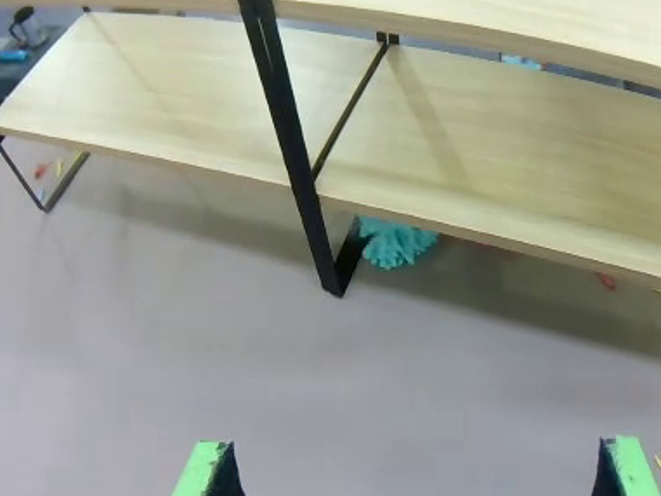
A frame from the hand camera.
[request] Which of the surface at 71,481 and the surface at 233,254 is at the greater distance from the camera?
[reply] surface at 233,254
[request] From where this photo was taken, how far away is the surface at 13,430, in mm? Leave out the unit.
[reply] 597
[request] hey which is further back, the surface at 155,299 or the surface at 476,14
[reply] surface at 155,299
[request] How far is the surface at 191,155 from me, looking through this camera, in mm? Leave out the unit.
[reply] 543
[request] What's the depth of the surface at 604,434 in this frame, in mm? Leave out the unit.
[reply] 506
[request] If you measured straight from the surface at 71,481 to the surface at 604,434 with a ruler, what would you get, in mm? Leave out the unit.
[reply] 511
